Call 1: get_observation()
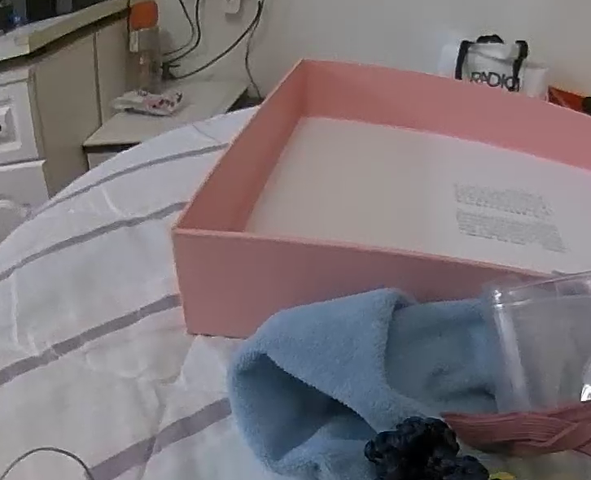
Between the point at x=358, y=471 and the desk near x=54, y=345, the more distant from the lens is the desk near x=54, y=345.
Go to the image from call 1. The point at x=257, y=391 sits 0.158 m from the camera.
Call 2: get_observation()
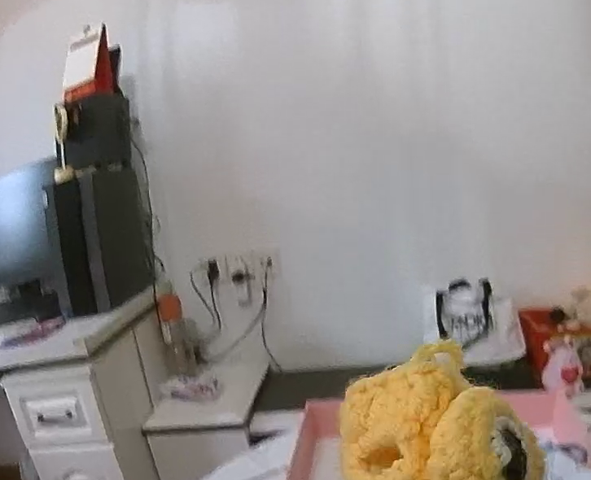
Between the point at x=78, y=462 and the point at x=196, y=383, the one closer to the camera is the point at x=78, y=462.
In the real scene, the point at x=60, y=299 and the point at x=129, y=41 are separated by 0.918 m, point to point.
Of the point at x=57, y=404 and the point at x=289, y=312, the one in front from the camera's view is the point at x=57, y=404.
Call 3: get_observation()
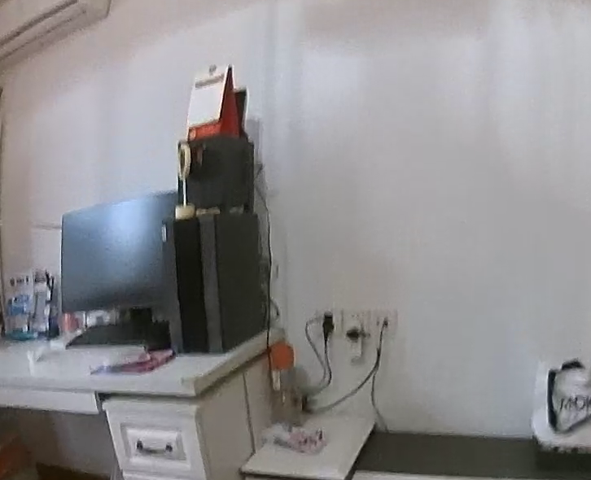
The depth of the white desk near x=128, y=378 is 1.407 m.
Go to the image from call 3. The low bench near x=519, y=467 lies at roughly 1.272 m from the camera.
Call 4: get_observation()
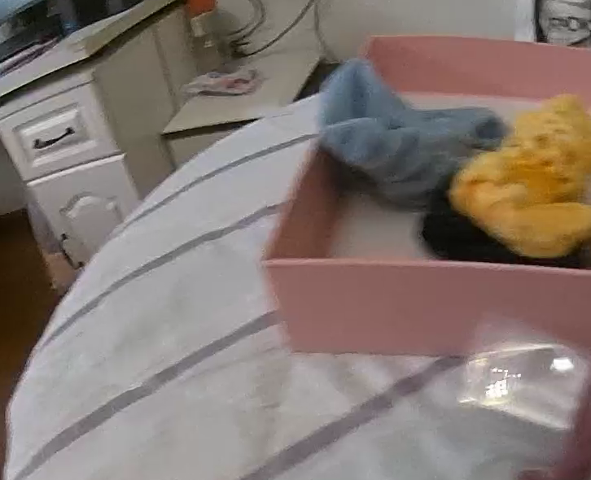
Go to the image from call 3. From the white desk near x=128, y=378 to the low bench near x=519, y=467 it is 1.159 m.
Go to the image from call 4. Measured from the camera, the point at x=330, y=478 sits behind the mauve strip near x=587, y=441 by 0.032 m.
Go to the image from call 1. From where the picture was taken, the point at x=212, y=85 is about 1.578 m away.
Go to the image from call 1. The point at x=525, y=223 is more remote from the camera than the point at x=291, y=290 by 0.102 m.
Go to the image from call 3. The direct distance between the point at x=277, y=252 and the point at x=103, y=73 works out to 1.229 m.
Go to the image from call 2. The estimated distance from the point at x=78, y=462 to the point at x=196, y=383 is 0.465 m.
